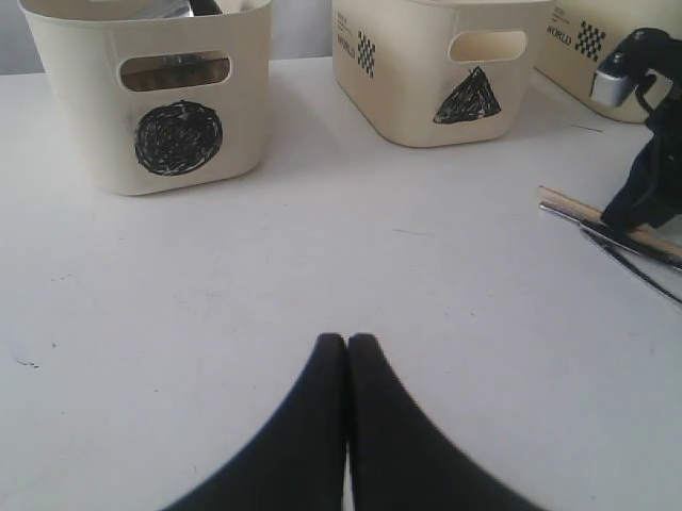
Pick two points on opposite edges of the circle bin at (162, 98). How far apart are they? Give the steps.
Physical size ≈ 15.0 cm
Opposite edges: (55, 97), (266, 97)
Size in pixels = 266 - 55 = 211 px
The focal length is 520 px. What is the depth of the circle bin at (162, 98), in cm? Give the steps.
Depth = focal length × physical size / size in pixels = 520 × 15.0 / 211 = 37.0 cm
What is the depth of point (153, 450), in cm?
25.3
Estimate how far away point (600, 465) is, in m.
0.265
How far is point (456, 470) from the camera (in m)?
0.068
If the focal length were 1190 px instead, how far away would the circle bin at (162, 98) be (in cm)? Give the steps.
Depth = focal length × physical size / size in pixels = 1190 × 15.0 / 211 = 84.6 cm
